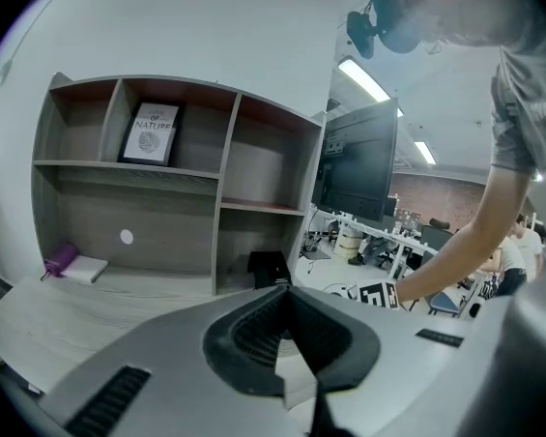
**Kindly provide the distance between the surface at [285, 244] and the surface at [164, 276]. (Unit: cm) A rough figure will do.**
Roughly 44 cm.

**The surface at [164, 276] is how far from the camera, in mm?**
Roughly 412 mm.

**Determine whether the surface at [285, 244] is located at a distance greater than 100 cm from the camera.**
No.

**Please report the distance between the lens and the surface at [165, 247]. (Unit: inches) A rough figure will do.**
Roughly 17 in.

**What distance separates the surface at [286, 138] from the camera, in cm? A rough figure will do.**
Roughly 48 cm.

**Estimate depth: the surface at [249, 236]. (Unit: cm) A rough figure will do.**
Roughly 53 cm.

